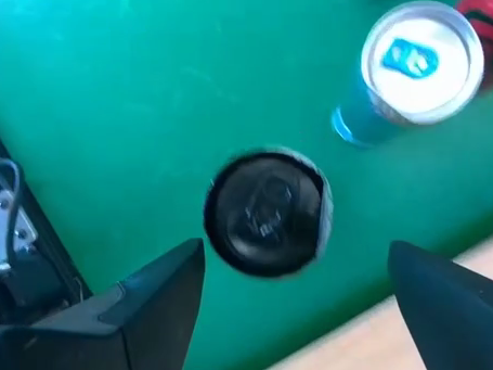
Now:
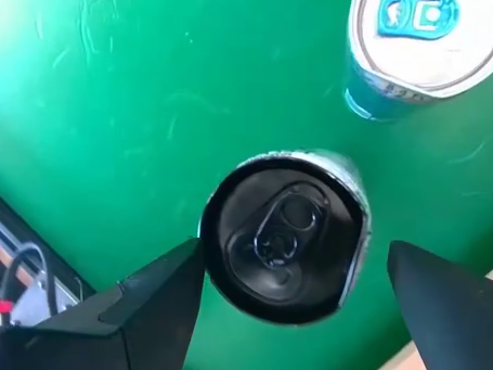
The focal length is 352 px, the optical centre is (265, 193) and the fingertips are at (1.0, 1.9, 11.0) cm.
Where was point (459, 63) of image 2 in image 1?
[430, 100]
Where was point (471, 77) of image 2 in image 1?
[436, 111]
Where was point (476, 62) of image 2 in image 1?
[442, 101]
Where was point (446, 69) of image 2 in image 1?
[421, 102]
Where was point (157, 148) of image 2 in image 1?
[161, 110]
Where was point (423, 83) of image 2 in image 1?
[403, 108]
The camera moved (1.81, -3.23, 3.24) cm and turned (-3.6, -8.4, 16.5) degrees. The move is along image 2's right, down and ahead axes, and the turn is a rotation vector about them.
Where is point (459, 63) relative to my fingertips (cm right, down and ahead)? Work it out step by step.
Match in image 1: (430, 100)
Lens distortion: small
Without the rotation = (430, 100) rotated by (3.6, 8.4, -16.5) degrees = (461, 12)
Disparity in y = 12 - 63 = -51 px
Pixels from centre = 12 - 193 = -181 px
Depth = (focal length × move down - pixels from centre × move ahead) / disparity = (352 × (-3.23) - (-181) × 3.24) / (-51) = (-1136.96 - (-586.44)) / (-51) = -550.52 / (-51) = 10.8 cm
Right of the camera = (x - centre x) × depth / focal length = (459 - 265) × 10.8 / 352 = 6.0 cm
Down from the camera = (y - centre y) × depth / focal length = (63 - 193) × 10.8 / 352 = -4.0 cm
From the fingertips = (right, down, depth) - fingertips = (6.0, -4.0, 10.8) - (1.0, 1.9, 11.0) = (5.0, -5.9, -0.2) cm
Between the fingers? no
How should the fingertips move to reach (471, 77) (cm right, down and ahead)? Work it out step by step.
Match in image 1: (436, 111)
Lens distortion: small
Without the rotation = (436, 111) rotated by (3.6, 8.4, -16.5) degrees = (471, 21)
Disparity in y = 21 - 77 = -56 px
Pixels from centre = 21 - 193 = -172 px
Depth = (focal length × move down - pixels from centre × move ahead) / disparity = (352 × (-3.23) - (-172) × 3.24) / (-56) = (-1136.96 - (-557.28)) / (-56) = -579.68 / (-56) = 10.4 cm
Right of the camera = (x - centre x) × depth / focal length = (471 - 265) × 10.4 / 352 = 6.1 cm
Down from the camera = (y - centre y) × depth / focal length = (77 - 193) × 10.4 / 352 = -3.4 cm
From the fingertips = (right, down, depth) - fingertips = (6.1, -3.4, 10.4) - (1.0, 1.9, 11.0) = (5.1, -5.3, -0.6) cm
Between the fingers? no
